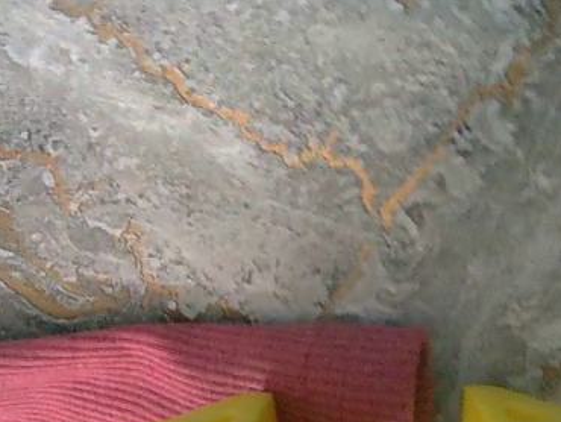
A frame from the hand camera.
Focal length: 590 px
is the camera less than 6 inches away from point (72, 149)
yes
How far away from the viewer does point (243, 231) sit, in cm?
Somewhere near 10.4 centimeters.
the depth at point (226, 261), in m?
Maybe 0.105 meters.
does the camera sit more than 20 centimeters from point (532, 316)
no
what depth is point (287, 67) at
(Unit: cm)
Estimated at 9.7 centimeters.
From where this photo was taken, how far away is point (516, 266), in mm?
About 89 millimeters from the camera.
